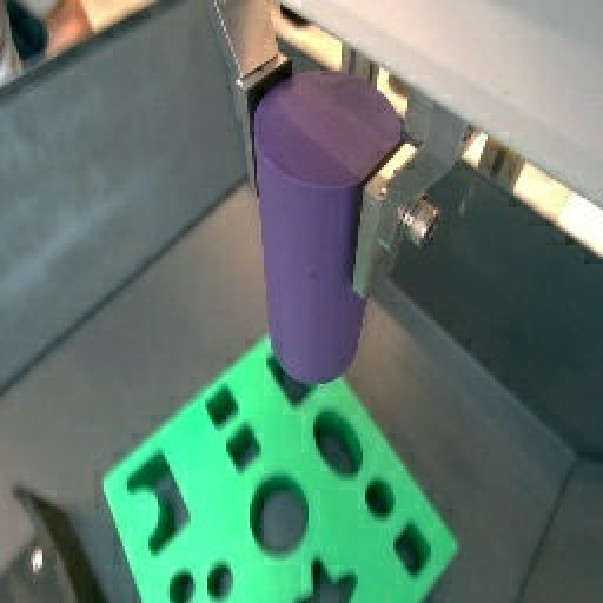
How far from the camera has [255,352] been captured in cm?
39.6

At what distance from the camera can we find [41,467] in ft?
1.302

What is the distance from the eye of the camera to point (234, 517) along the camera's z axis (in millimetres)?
327

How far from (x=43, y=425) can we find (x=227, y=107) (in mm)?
405

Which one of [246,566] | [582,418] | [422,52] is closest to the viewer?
[422,52]

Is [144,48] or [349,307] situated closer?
[349,307]

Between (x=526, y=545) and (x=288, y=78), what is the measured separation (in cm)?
40.0

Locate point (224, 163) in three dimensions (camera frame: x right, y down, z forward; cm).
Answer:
(-10.8, -16.0, 56.8)

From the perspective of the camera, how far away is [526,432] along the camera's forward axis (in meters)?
0.405

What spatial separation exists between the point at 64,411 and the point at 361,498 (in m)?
0.343

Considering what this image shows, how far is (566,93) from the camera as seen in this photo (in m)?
0.062

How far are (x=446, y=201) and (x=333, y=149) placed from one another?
306mm

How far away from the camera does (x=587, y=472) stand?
36.7 centimetres

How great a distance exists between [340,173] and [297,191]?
0.54 inches

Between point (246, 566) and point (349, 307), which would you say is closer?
point (349, 307)

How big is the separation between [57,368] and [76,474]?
11.1 centimetres

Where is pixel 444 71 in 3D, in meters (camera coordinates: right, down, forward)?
(0.031, -0.035, 0.075)

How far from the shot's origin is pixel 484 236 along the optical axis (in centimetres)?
36.8

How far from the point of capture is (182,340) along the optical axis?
46.4 cm

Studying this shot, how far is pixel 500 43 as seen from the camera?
0.215 ft

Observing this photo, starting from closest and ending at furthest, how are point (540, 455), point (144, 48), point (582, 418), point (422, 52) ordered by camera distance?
point (422, 52)
point (582, 418)
point (540, 455)
point (144, 48)

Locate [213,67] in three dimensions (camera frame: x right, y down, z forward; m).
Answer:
(-0.121, -0.260, 0.541)
